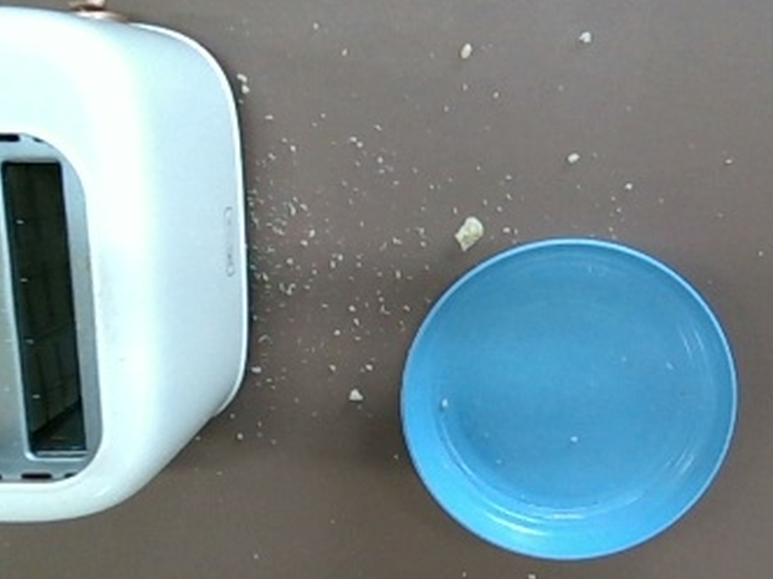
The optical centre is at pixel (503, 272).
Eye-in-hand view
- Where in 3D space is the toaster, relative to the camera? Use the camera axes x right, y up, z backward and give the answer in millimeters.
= -168, 60, -359
